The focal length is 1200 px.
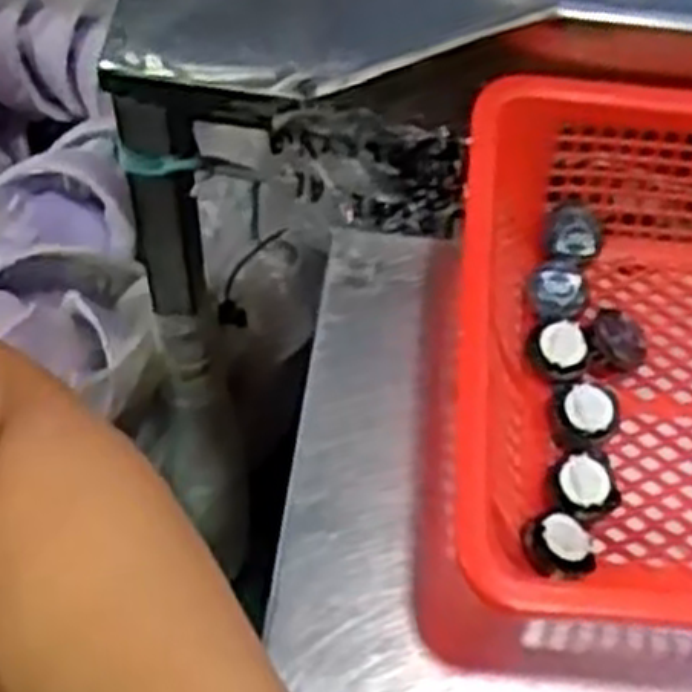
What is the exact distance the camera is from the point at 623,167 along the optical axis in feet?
1.734

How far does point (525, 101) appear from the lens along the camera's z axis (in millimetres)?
508

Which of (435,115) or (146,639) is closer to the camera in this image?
(146,639)

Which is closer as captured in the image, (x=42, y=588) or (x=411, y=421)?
(x=42, y=588)

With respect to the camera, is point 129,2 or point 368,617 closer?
point 368,617

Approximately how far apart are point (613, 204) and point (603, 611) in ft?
0.688

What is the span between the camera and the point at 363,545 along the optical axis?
48.5 centimetres

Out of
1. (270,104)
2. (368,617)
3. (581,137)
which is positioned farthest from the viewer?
(270,104)

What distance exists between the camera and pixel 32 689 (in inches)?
13.16

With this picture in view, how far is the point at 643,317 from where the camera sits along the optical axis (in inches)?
21.13

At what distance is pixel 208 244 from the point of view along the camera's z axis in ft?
3.128

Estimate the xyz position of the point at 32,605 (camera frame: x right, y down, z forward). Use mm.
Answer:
(-83, 68, 332)

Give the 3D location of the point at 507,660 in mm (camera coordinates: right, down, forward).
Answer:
(61, 118, 467)

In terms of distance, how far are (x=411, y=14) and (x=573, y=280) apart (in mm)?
283

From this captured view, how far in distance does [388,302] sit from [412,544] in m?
0.111

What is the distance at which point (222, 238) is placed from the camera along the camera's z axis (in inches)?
37.66

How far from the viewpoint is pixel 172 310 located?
0.781m

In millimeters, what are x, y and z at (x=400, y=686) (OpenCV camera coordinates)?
(20, 125, 458)

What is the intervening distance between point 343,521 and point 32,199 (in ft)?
2.068

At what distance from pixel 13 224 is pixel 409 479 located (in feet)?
2.110

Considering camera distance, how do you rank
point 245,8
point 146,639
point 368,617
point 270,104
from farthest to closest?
point 245,8 → point 270,104 → point 368,617 → point 146,639

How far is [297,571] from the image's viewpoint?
1.576ft

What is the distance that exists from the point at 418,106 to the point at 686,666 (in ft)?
0.880
